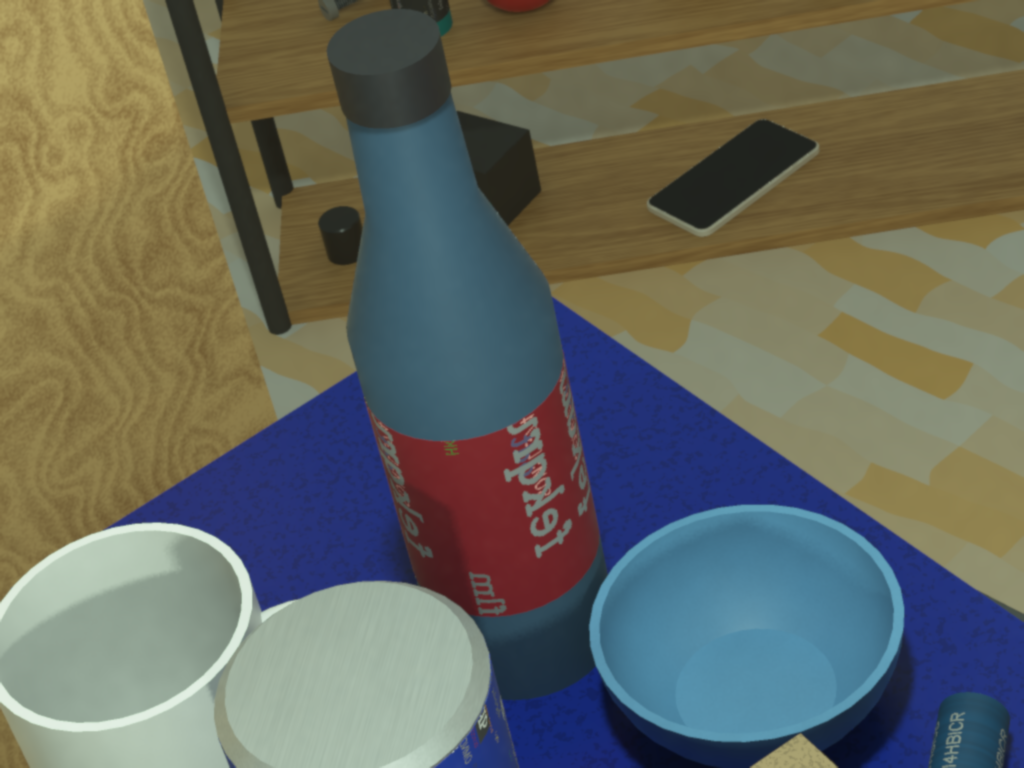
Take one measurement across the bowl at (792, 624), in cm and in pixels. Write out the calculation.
Real size: about 9.3 cm
Edges: (597, 668), (902, 600)
Size in pixels = sqrt((902 - 597)^2 + (668 - 600)^2) = 312 px
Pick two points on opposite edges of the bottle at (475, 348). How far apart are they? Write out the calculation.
Real size: about 5.8 cm
Edges: (360, 381), (557, 326)
Size in pixels = sqrt((557 - 360)^2 + (381 - 326)^2) = 205 px
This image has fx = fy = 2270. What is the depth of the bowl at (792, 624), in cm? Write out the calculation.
Depth = focal length * real size / size in pixels = 2270 * 9.3 / 312 = 67.7 cm
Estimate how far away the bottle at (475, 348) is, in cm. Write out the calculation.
Depth = focal length * real size / size in pixels = 2270 * 5.8 / 205 = 64.2 cm
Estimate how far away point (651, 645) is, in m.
0.711
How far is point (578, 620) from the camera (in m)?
0.707
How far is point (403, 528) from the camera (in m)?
0.693
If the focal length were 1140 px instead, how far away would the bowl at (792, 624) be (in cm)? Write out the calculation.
Depth = focal length * real size / size in pixels = 1140 * 9.3 / 312 = 34.0 cm
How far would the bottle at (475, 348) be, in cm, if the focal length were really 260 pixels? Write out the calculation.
Depth = focal length * real size / size in pixels = 260 * 5.8 / 205 = 7.4 cm
